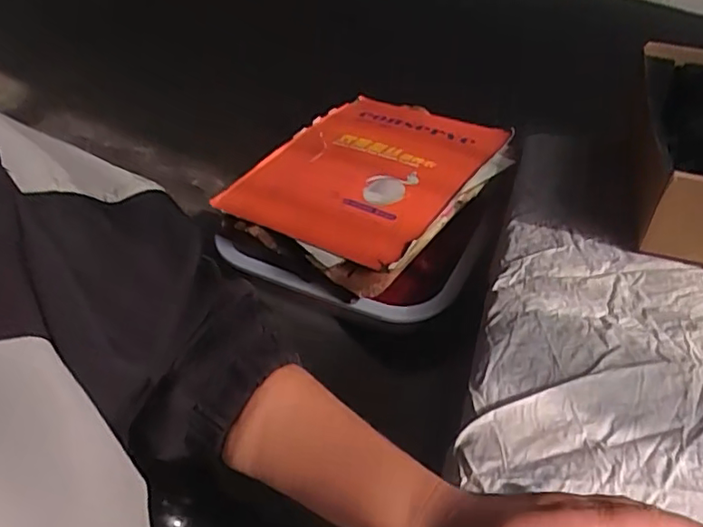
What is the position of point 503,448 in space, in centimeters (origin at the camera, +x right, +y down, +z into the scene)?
(10.7, 13.0, 40.7)

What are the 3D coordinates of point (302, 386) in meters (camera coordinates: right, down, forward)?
(-0.027, 0.068, 0.329)

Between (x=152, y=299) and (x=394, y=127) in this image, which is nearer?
(x=152, y=299)

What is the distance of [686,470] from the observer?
1.250ft

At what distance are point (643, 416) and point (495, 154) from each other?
378 millimetres

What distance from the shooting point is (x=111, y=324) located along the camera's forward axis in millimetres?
252

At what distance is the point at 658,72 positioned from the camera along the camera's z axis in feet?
2.38

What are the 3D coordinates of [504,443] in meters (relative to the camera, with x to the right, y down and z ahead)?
(0.109, 0.128, 0.411)

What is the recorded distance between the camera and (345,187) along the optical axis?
2.208ft

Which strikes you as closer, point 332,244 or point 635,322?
point 635,322

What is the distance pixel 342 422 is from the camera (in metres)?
0.32

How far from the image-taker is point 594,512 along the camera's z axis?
0.844 ft

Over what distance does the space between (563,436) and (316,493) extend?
0.654 feet

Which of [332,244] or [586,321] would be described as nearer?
[586,321]

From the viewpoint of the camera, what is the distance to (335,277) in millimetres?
593

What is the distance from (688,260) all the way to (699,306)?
5.7cm

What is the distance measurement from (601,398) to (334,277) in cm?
27.6

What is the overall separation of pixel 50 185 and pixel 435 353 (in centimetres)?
48.3

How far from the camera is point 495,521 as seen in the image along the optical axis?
0.837 feet

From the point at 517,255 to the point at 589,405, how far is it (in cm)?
17.4

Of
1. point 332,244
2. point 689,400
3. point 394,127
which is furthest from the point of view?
point 394,127

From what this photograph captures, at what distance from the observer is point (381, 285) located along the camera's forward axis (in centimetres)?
58.3

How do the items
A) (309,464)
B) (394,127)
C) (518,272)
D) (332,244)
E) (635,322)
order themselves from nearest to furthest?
(309,464), (635,322), (518,272), (332,244), (394,127)
